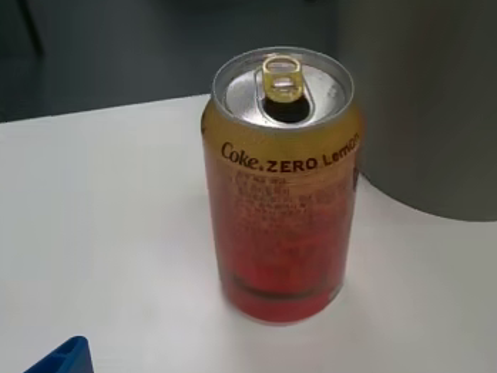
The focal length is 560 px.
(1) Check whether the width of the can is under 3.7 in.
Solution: yes
